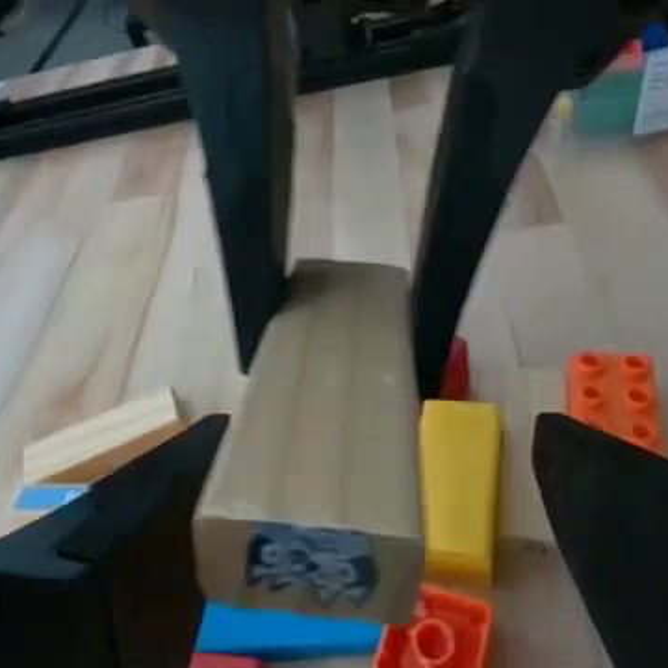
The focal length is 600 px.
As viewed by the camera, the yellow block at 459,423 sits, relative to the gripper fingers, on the right.
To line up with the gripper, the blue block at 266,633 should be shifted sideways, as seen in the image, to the right.
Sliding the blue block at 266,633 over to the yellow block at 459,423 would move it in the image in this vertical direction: up.
